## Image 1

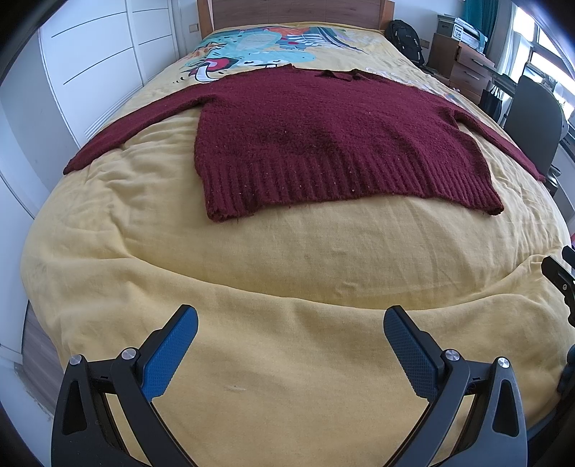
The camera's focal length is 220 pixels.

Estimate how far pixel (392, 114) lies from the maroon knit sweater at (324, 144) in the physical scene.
Approximately 17.0 cm.
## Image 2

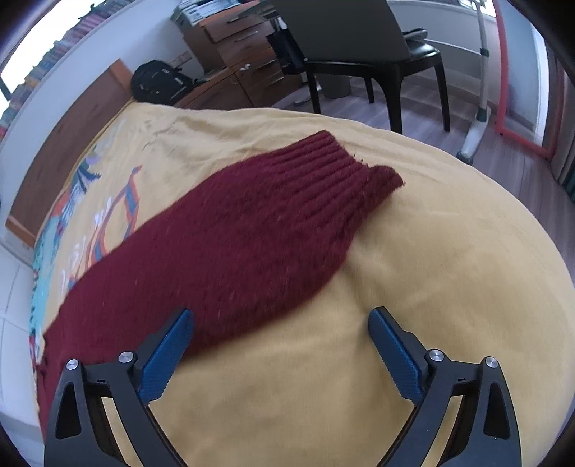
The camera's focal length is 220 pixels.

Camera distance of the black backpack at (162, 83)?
Close to 95.7 cm.
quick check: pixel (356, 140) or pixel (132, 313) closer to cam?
Pixel (132, 313) sits closer.
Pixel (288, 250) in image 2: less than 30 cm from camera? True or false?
True.
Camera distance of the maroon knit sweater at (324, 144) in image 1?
Roughly 25.5 cm.
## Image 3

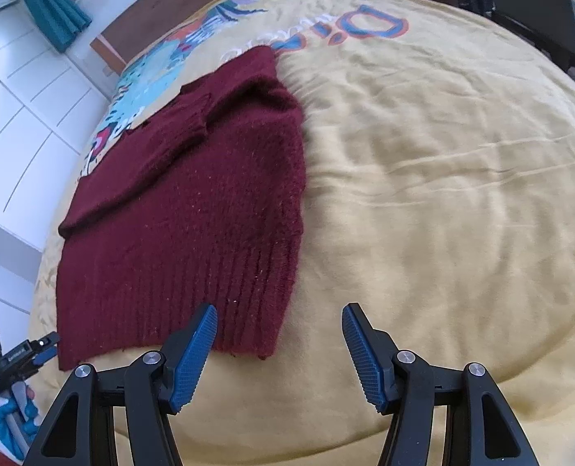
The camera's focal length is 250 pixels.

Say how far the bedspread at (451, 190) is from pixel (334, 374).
Around 14.5 cm, point to point.
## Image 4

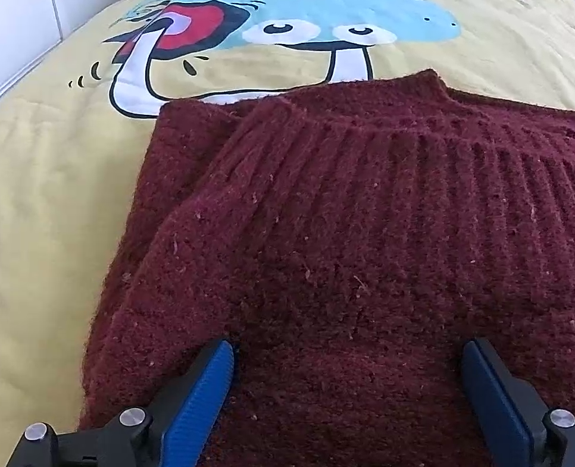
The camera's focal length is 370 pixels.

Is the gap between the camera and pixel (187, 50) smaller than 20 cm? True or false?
False.
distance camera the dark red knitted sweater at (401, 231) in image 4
Close to 13.9 cm.
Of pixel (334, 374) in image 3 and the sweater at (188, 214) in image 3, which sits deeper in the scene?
The sweater at (188, 214) in image 3 is deeper.
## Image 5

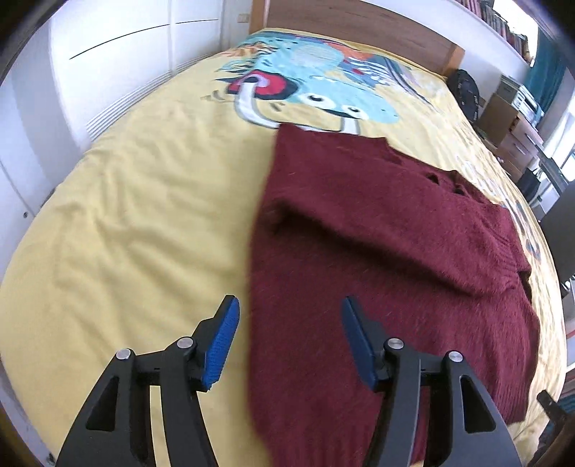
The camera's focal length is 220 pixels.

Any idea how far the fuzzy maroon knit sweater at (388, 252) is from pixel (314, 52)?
roughly 121.5 cm
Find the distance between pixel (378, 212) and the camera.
20.0 cm, roughly.
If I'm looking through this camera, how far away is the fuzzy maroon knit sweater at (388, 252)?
Estimated at 17.9 cm.
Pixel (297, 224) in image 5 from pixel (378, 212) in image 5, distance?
Close to 8.0 cm.
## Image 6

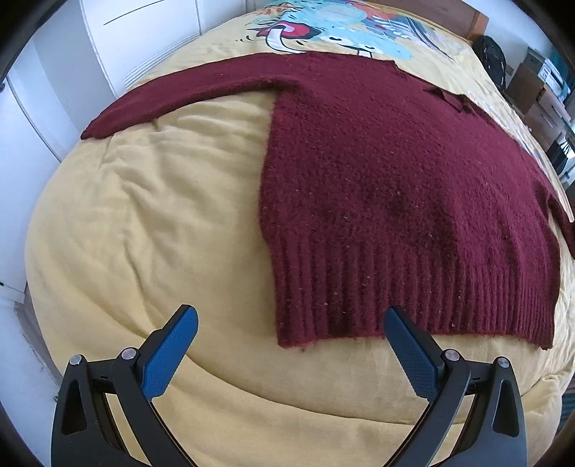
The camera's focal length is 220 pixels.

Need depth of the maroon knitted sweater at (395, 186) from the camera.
Roughly 18.2 cm from the viewpoint.
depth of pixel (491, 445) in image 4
It's 7.3 cm away.
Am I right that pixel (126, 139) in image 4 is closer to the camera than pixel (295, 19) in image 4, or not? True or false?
True.
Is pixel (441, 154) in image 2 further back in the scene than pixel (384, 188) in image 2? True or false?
True.
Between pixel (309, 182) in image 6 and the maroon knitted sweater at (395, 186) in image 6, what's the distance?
About 8.2 cm.
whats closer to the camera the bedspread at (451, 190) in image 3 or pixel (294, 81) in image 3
The bedspread at (451, 190) in image 3 is the nearer one.
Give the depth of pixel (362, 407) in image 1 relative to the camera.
Looks like 12.5 cm.
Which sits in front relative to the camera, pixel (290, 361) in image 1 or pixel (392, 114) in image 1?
Pixel (290, 361) in image 1 sits closer.
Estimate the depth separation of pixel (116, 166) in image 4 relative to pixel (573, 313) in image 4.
15.2 cm more distance.
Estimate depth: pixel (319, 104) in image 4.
About 22.2 cm from the camera.
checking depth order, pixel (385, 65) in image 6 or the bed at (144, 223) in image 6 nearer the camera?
Pretty sure it's the bed at (144, 223) in image 6.
